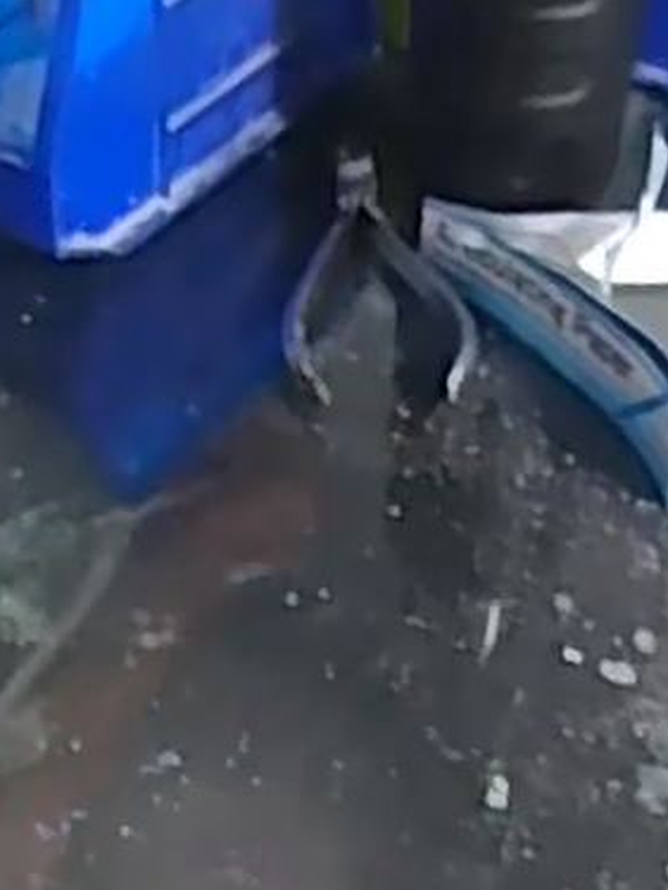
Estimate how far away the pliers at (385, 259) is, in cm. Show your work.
Edge pixels: (341, 151), (453, 400)
True size across the line of sight: about 7.7 cm
Size in the image = sqrt((453 - 341)^2 + (400 - 151)^2) = 273 px
Focal length: about 1680 px
Distance from the camera = focal length * true size / size in the image = 1680 * 7.7 / 273 = 47.4 cm
